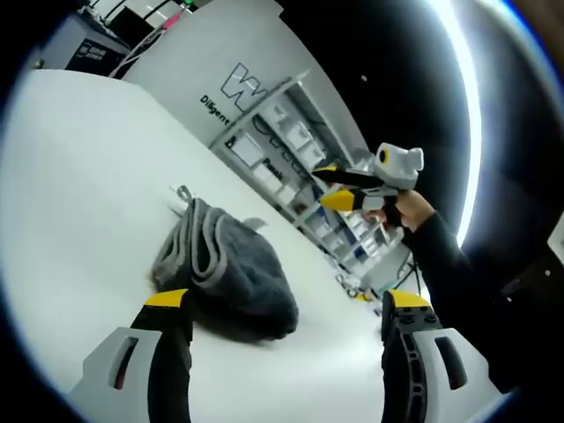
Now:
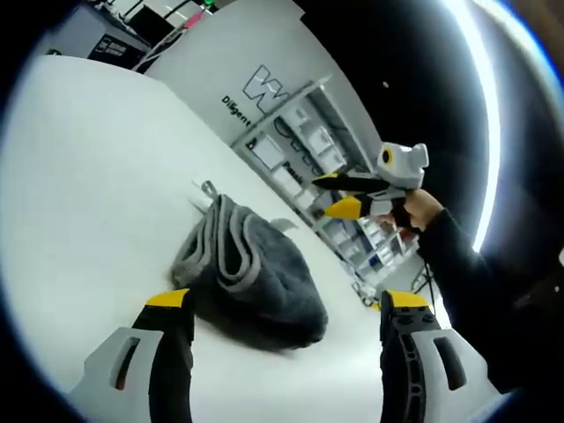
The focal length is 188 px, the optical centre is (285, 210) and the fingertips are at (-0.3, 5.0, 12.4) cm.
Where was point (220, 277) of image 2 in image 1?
[193, 275]
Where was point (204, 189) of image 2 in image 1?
[180, 193]
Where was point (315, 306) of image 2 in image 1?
[283, 297]
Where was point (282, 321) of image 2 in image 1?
[253, 313]
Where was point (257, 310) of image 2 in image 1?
[228, 303]
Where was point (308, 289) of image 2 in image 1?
[278, 283]
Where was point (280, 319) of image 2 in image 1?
[251, 311]
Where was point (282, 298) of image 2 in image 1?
[249, 291]
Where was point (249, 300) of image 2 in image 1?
[220, 294]
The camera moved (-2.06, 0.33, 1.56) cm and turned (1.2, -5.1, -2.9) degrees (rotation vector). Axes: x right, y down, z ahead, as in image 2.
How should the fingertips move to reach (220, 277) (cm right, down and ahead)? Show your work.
In image 1: (193, 275)
Lens distortion: too large to triangulate
Depth ≈ 14.9 cm
Right of the camera ≈ -5.7 cm
Down from the camera ≈ 5.8 cm
Offset = (right, down, depth) - fingertips = (-5.7, 5.8, 14.9) - (-0.3, 5.0, 12.4) = (-5.4, 0.8, 2.5) cm
Between the fingers? no
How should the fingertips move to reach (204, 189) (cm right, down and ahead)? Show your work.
In image 1: (180, 193)
Lens distortion: too large to triangulate
Depth ≈ 26.7 cm
Right of the camera ≈ -12.3 cm
Down from the camera ≈ -3.3 cm
Offset = (right, down, depth) - fingertips = (-12.3, -3.3, 26.7) - (-0.3, 5.0, 12.4) = (-12.0, -8.3, 14.3) cm
Between the fingers? no
